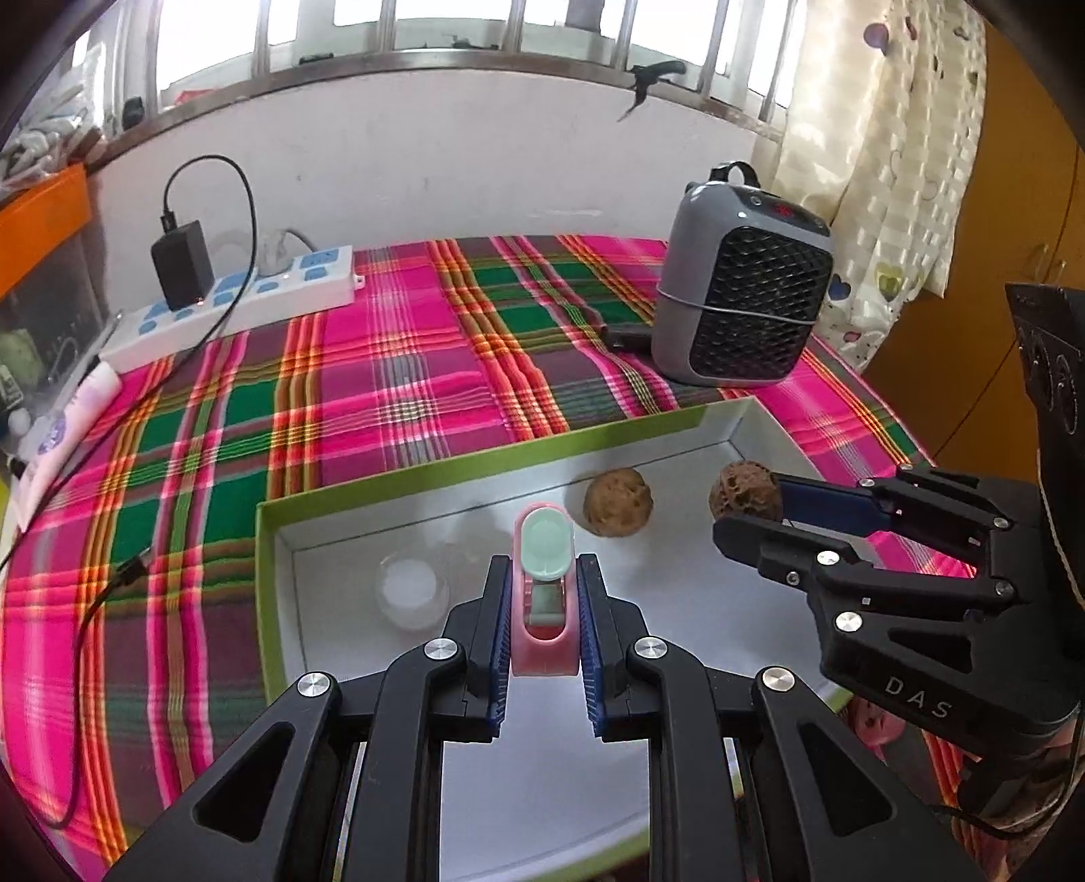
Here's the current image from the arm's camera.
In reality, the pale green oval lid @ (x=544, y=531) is 0.6 inches wide.
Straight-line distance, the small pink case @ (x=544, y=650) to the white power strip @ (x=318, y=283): 11.7 inches.
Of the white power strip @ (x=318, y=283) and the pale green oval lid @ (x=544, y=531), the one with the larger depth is the white power strip.
